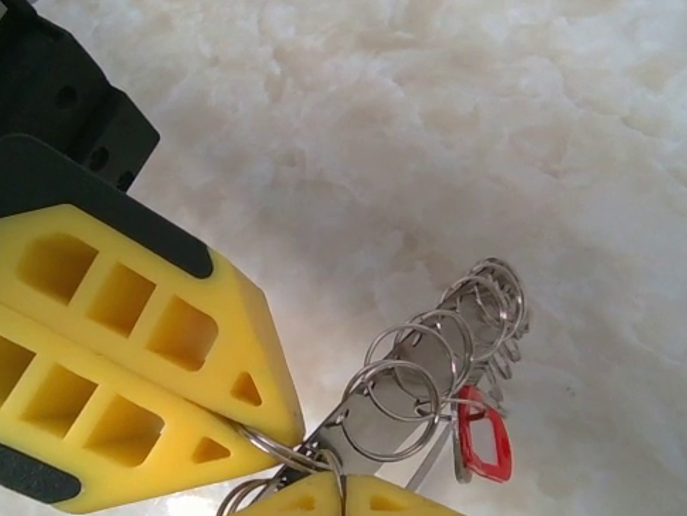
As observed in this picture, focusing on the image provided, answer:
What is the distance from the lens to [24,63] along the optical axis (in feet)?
0.39

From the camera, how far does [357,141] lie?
1.060 feet

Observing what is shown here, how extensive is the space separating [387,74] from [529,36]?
0.08 m

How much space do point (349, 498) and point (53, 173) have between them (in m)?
0.07

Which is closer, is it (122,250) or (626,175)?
(122,250)

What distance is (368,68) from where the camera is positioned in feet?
1.14

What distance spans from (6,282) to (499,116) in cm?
26.3

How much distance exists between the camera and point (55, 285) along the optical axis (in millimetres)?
97

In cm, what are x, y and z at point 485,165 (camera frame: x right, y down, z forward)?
(7.2, -4.7, 28.8)

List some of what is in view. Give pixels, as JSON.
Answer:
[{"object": "keyring", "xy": [436, 360]}, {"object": "red oblong plastic tag", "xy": [483, 447]}]

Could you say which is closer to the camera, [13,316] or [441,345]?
[13,316]

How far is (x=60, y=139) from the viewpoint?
0.425ft

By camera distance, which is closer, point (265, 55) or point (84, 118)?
point (84, 118)

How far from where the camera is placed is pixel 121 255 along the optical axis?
95mm

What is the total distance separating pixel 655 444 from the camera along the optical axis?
204 millimetres

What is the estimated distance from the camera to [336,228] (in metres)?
0.30

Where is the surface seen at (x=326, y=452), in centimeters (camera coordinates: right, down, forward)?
(-0.3, 3.8, 10.5)
